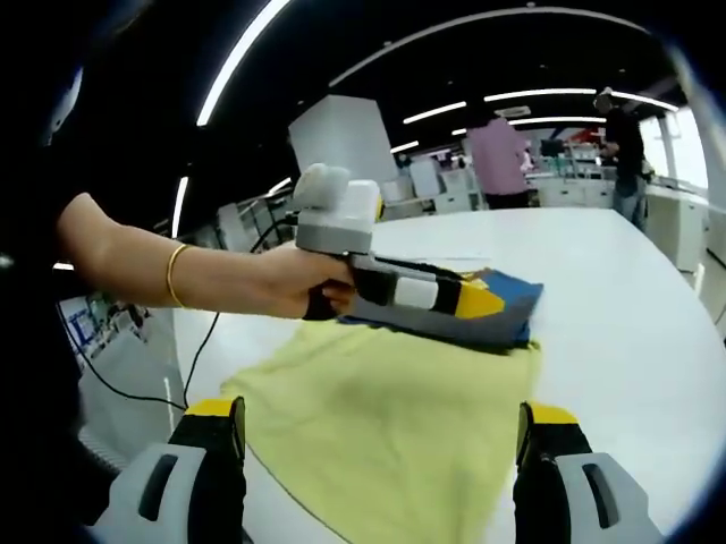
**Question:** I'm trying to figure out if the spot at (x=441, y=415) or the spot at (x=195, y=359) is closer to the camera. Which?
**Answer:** The spot at (x=441, y=415)

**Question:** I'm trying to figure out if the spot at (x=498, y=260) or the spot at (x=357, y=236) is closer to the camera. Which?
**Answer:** The spot at (x=357, y=236)

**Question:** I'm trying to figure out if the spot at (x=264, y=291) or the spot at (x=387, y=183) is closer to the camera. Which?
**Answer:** The spot at (x=264, y=291)

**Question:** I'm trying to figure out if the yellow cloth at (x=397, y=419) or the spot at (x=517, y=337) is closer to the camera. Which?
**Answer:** The yellow cloth at (x=397, y=419)

